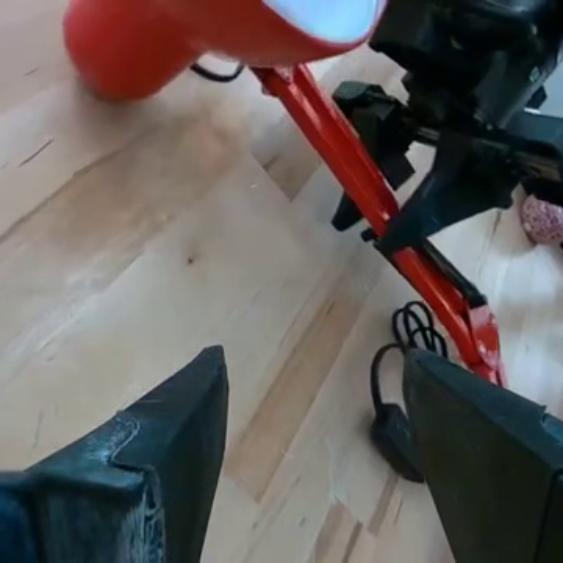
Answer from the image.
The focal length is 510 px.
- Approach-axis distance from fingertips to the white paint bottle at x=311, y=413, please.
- White paint bottle not visible.
- How far into the scene is the red shade at x=164, y=38, counting from the camera?
- 21.5 cm.
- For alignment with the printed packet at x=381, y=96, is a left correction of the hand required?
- Not in this picture.
